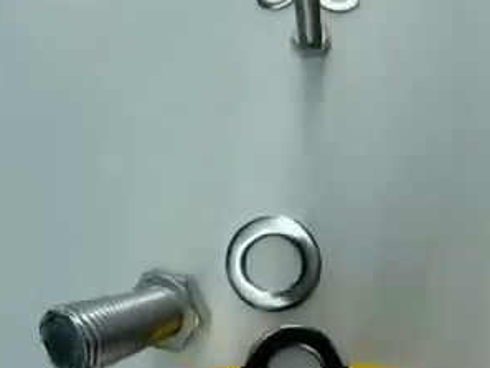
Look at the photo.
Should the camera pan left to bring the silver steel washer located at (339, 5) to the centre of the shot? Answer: No.
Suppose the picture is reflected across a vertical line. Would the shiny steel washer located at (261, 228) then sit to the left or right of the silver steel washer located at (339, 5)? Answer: Right.
